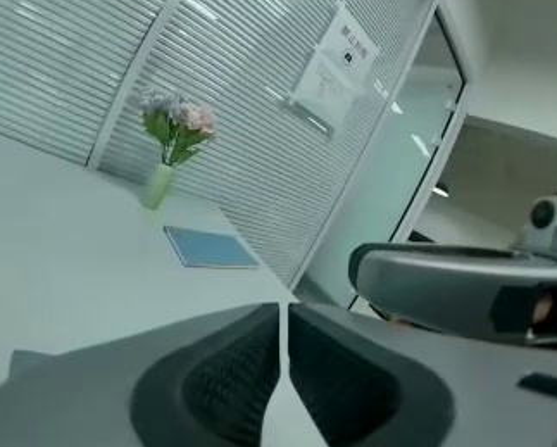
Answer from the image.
1. From where the camera stands, is pixel (135, 166) or pixel (445, 111) closer?
Pixel (135, 166)
2. pixel (281, 273) vs pixel (157, 313), which is further away
Pixel (281, 273)
3. between pixel (87, 282) and pixel (381, 144) which is further from camera
Pixel (381, 144)
